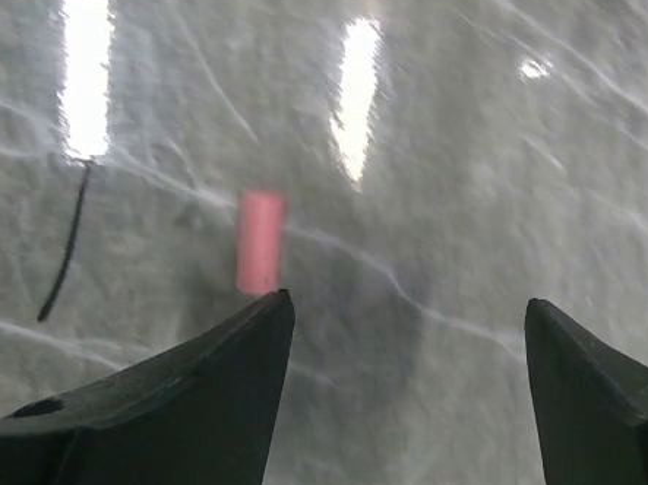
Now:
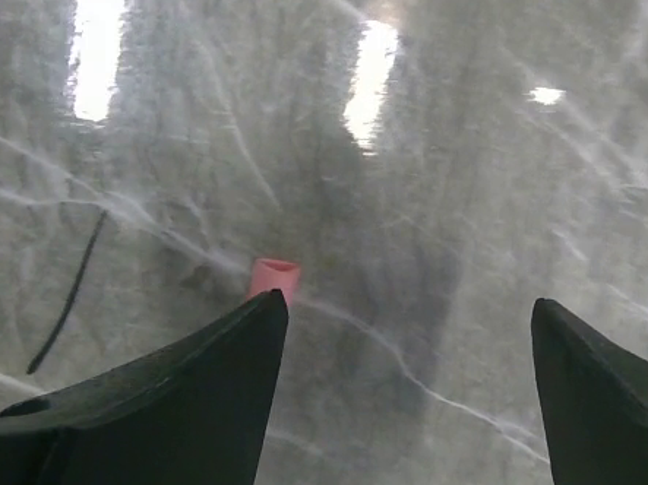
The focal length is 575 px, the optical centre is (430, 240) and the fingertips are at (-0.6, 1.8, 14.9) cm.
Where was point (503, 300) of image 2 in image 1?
[488, 214]
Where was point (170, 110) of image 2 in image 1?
[141, 54]
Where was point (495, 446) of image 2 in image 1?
[500, 362]
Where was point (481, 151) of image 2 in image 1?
[445, 67]
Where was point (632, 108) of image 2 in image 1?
[588, 13]
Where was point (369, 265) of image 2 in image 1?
[350, 189]
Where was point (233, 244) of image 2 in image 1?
[218, 180]
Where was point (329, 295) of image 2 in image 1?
[317, 223]
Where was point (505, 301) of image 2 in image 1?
[489, 216]
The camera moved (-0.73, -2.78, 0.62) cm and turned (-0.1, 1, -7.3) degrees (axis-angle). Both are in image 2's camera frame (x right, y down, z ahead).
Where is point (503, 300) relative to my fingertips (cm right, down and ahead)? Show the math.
Same point in image 1: (488, 214)
Lens distortion: small
Corrected for the turn = (488, 214) rotated by (0.1, -1, 7.3) degrees = (481, 220)
Disparity in y = 220 - 300 = -80 px
Pixels from centre = 220 - 240 = -20 px
Depth = (focal length · move down - pixels from centre · move ahead) / disparity = (575 · (-2.78) - (-20) · 0.62) / (-80) = (-1598.5 - (-12.4)) / (-80) = -1586.1 / (-80) = 19.8 cm
Right of the camera = (x - centre x) · depth / focal length = (503 - 430) · 19.8 / 575 = 2.5 cm
Down from the camera = (y - centre y) · depth / focal length = (300 - 240) · 19.8 / 575 = 2.1 cm
From the fingertips = (right, down, depth) - fingertips = (2.5, 2.1, 19.8) - (-0.6, 1.8, 14.9) = (3.1, 0.3, 4.9) cm
Between the fingers? no
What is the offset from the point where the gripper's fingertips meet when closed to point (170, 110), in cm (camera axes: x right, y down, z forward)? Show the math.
Same point in image 1: (141, 54)
Lens distortion: small
Corrected for the turn = (141, 54) rotated by (0.1, -1, 7.3) degrees = (155, 15)
Disparity in y = 15 - 110 = -95 px
Pixels from centre = 15 - 240 = -225 px
Depth = (focal length · move down - pixels from centre · move ahead) / disparity = (575 · (-2.78) - (-225) · 0.62) / (-95) = (-1598.5 - (-139.5)) / (-95) = -1459 / (-95) = 15.4 cm
Right of the camera = (x - centre x) · depth / focal length = (170 - 430) · 15.4 / 575 = -7.0 cm
Down from the camera = (y - centre y) · depth / focal length = (110 - 240) · 15.4 / 575 = -3.5 cm
From the fingertips = (right, down, depth) - fingertips = (-7.0, -3.5, 15.4) - (-0.6, 1.8, 14.9) = (-6.4, -5.3, 0.5) cm
Between the fingers? no
